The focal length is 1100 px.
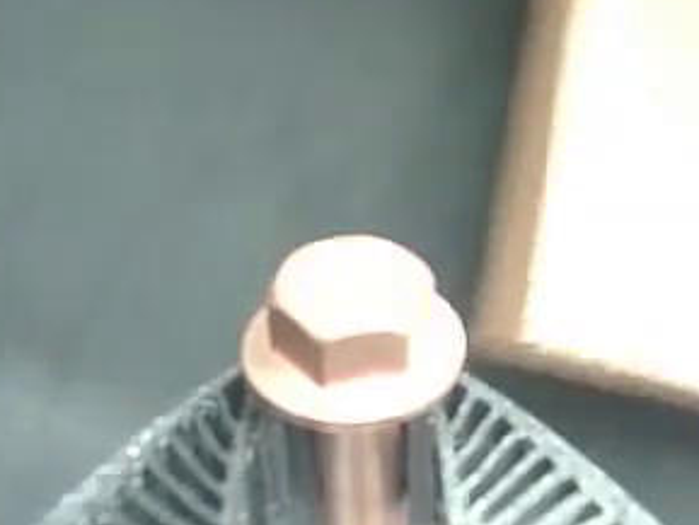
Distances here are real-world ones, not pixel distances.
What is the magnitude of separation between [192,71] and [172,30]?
0.034 feet

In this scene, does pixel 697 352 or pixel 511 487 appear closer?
pixel 511 487

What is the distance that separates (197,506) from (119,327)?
0.486ft

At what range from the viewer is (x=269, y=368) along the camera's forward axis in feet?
0.375

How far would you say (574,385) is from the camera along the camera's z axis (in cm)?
26.6

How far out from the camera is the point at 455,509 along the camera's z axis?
0.333 ft

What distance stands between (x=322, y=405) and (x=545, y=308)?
0.137 metres

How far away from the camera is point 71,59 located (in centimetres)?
25.0

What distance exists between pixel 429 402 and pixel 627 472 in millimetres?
169

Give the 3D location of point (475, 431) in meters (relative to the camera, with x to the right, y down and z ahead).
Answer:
(0.013, 0.017, 0.113)

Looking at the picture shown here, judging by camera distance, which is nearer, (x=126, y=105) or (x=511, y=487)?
(x=511, y=487)

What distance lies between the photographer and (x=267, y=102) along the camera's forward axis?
0.259 meters

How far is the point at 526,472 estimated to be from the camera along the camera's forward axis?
4.13 inches

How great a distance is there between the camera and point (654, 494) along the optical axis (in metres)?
0.266

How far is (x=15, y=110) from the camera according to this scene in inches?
9.71

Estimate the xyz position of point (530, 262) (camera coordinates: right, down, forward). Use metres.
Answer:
(0.040, 0.000, 0.242)

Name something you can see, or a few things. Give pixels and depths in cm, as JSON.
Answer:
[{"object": "copper bolt", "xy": [354, 344], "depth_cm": 10.7}]
